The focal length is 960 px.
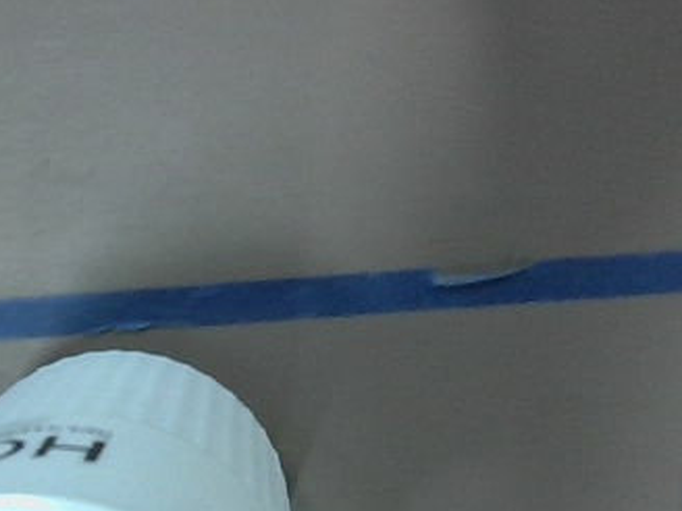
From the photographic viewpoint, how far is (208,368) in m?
0.225

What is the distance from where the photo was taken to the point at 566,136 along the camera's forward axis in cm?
22.2

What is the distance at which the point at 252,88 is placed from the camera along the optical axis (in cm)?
21.6

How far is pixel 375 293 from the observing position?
22.5 centimetres

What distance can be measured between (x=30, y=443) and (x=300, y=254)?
9.5cm

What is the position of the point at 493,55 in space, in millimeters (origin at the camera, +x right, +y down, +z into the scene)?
(32, -43, 218)

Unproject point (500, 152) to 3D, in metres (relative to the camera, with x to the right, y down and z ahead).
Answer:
(0.034, -0.022, 0.222)

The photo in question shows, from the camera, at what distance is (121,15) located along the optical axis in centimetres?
21.2

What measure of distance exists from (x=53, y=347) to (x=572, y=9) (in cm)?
13.8

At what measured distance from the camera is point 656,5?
0.718 feet

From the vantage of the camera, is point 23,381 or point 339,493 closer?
point 23,381

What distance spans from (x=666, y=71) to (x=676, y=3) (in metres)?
0.014

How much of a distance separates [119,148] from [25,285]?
3.9 cm

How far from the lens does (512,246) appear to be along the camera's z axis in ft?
0.739

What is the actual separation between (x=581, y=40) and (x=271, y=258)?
0.265 ft

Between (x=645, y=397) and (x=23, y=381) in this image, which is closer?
(x=23, y=381)

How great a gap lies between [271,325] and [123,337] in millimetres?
35

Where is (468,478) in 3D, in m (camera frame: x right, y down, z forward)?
(0.031, 0.054, 0.233)

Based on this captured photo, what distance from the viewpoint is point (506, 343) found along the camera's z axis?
9.01 inches

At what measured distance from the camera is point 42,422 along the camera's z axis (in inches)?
5.95
